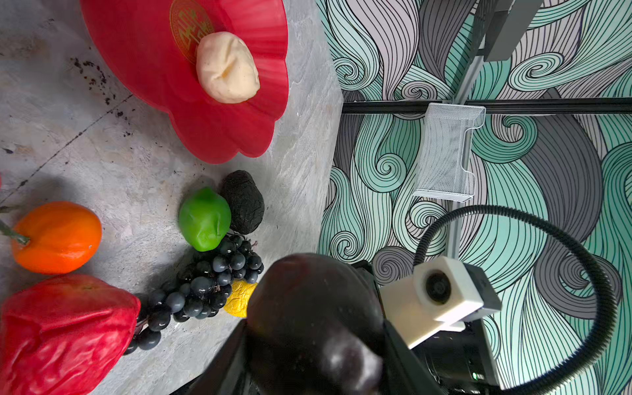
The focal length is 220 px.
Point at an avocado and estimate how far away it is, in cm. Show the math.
Position in the image: (244, 201)
Edge pixels: (233, 171), (252, 231)
Span in pixels = √((252 - 233)² + (231 - 171)²) = 63 px
Real span ≈ 7.9 cm
Distance = focal length · real span / span in pixels = 220 · 7.9 / 63 = 27.6 cm
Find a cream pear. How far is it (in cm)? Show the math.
Position in the image: (227, 66)
Edge pixels: (197, 77), (253, 59)
Span in pixels = √((253 - 197)² + (77 - 59)²) = 59 px
Real span ≈ 5.9 cm
Distance = focal length · real span / span in pixels = 220 · 5.9 / 59 = 22.0 cm
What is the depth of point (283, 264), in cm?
8.8
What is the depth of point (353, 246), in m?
0.781
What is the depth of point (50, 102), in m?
0.151
